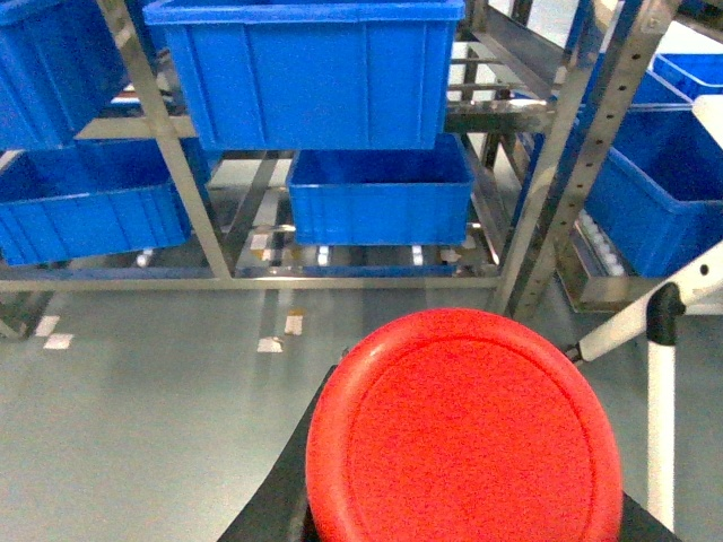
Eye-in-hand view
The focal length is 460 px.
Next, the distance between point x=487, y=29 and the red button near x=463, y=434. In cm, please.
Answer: 139.6 cm
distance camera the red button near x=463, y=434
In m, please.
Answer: 0.062 m
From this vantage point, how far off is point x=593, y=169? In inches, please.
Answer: 34.0 in
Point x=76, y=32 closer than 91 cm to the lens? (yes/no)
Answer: yes
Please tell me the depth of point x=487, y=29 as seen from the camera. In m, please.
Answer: 1.231 m
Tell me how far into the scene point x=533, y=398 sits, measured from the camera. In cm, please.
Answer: 6.4 cm
